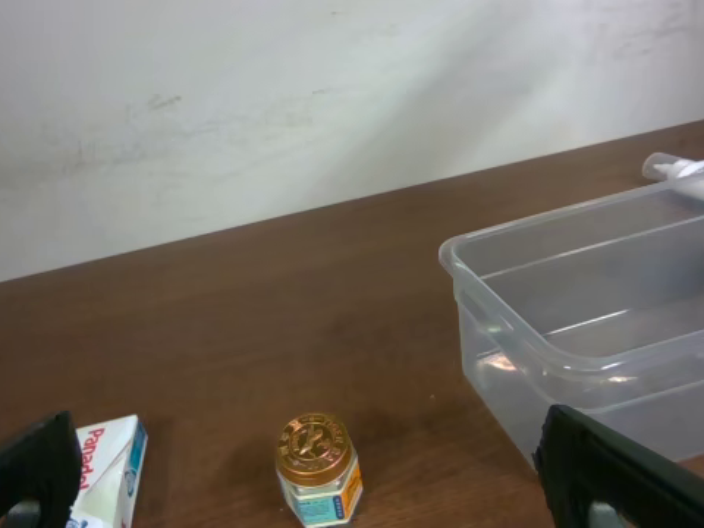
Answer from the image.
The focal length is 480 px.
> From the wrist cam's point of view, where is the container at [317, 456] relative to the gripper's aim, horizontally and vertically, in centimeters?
Right 0.2 cm; down 11.7 cm.
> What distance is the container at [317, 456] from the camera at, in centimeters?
23.6 cm.
